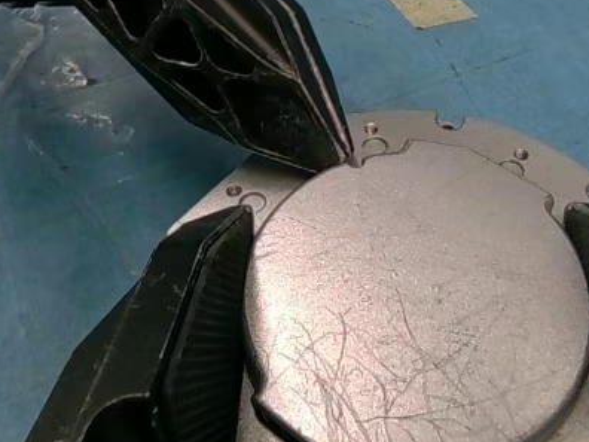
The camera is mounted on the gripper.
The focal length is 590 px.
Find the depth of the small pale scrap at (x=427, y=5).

18.4 cm

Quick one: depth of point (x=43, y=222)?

14.0 cm

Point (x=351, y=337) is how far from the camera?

8.5 cm

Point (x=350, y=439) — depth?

7.6 cm

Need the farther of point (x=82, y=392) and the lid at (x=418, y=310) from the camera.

the lid at (x=418, y=310)

